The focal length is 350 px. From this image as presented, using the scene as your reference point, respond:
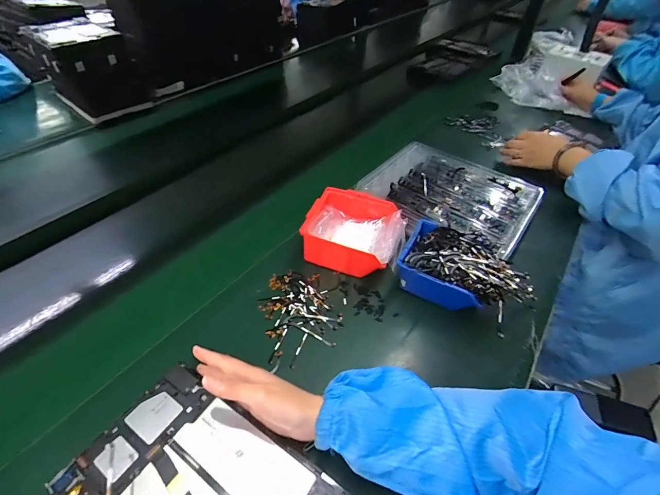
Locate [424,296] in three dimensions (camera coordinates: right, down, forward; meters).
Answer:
(0.134, 0.069, 0.489)

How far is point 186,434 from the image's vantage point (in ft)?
1.131

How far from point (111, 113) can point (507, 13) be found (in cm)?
155.1

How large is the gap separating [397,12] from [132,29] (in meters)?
1.353

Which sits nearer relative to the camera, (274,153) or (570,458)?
(570,458)

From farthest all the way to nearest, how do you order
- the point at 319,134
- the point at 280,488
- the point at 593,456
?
1. the point at 319,134
2. the point at 280,488
3. the point at 593,456

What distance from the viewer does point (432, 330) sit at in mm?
466

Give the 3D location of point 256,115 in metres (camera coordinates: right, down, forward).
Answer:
(-0.270, -0.486, 1.269)

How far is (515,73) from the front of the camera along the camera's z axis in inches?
36.16

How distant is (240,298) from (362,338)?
0.608 feet

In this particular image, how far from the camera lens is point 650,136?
1.903 ft

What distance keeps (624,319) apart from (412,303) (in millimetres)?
547

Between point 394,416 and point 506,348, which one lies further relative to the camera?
point 506,348

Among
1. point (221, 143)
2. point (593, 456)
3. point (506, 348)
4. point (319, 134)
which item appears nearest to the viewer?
point (593, 456)

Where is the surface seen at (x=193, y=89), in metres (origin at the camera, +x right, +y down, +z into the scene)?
(-0.414, -0.479, 1.044)

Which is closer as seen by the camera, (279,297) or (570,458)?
(570,458)

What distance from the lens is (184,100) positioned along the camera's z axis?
107.2cm

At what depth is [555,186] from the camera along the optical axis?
66.6 centimetres

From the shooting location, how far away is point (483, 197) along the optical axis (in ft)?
1.965

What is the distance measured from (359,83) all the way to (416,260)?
1250 mm

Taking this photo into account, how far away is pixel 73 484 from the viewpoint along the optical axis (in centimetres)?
30.9

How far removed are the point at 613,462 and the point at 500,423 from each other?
0.265 feet

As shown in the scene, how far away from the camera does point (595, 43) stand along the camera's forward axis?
1138mm
